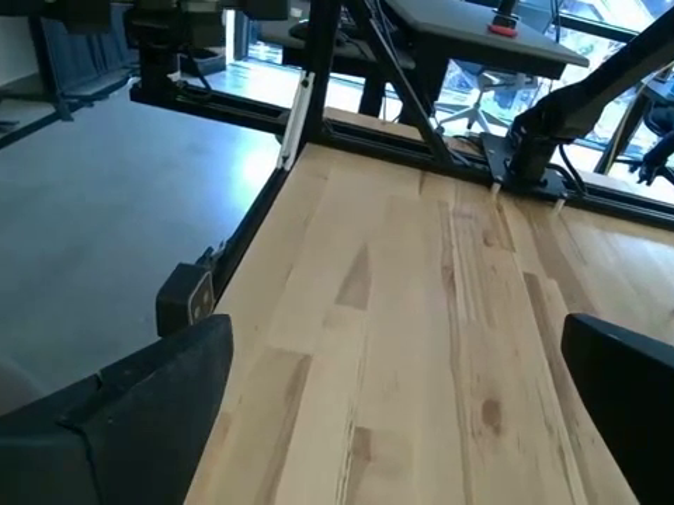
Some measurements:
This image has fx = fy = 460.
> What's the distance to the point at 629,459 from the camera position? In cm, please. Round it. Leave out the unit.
8
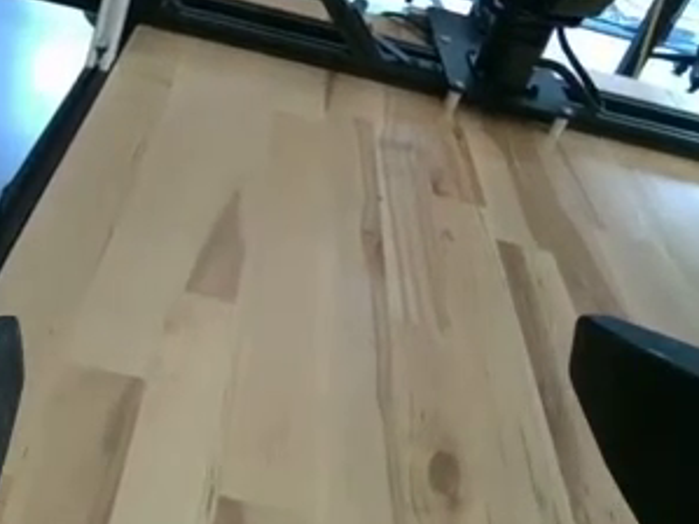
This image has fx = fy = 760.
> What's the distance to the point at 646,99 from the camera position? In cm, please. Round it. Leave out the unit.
86
